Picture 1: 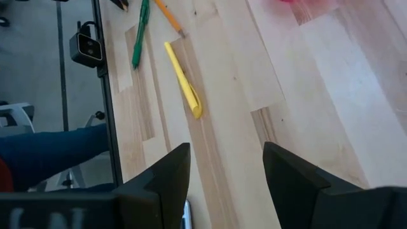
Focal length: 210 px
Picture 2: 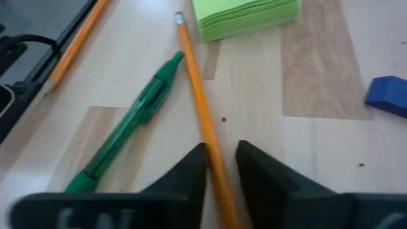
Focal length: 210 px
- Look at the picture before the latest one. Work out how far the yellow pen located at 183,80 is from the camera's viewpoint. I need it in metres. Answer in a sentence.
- The camera sees the yellow pen located at 183,80 at a depth of 0.30 m.
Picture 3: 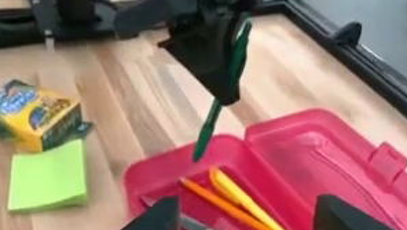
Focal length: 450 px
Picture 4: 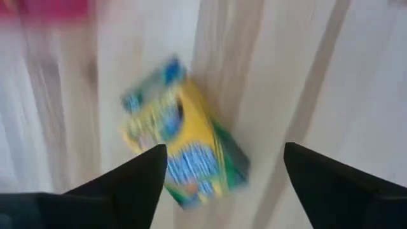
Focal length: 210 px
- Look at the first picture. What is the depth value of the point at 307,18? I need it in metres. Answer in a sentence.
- The distance between the lens and the point at 307,18 is 0.24 m.
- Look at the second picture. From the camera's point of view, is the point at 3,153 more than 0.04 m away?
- Yes
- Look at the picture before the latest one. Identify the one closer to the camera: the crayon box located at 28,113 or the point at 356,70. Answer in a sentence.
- Of the crayon box located at 28,113 and the point at 356,70, the lower depth value goes to the crayon box located at 28,113.
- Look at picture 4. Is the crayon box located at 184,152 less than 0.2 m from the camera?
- Yes
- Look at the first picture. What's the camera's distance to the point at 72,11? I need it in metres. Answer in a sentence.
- The distance between the lens and the point at 72,11 is 2.06 m.
